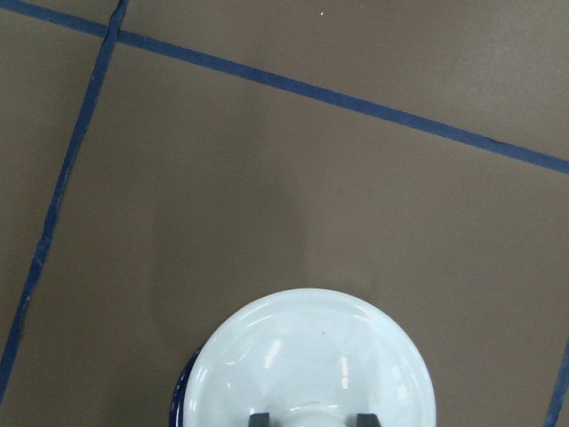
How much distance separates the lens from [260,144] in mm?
308

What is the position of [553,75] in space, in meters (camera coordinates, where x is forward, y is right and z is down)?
(0.310, 0.203, -0.106)

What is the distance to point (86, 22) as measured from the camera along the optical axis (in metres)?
0.311

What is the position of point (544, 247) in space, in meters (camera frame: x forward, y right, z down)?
(0.307, 0.193, 0.024)

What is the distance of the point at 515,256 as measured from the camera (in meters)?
0.307

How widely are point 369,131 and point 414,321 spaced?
5.70 inches

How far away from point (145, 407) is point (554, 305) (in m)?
0.311

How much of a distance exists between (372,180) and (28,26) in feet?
0.930

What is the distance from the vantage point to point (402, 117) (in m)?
0.309

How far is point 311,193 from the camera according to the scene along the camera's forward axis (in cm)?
30.7

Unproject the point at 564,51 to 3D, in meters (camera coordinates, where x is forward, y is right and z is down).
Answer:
(0.311, 0.212, -0.125)

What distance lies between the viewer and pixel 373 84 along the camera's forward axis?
31.0cm

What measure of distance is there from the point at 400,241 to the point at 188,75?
201 mm

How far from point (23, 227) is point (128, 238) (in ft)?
0.258

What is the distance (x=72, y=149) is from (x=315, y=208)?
0.610ft

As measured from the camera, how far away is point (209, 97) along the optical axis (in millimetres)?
309

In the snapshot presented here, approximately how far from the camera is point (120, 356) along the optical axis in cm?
30.4

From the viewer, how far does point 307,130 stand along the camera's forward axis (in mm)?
309
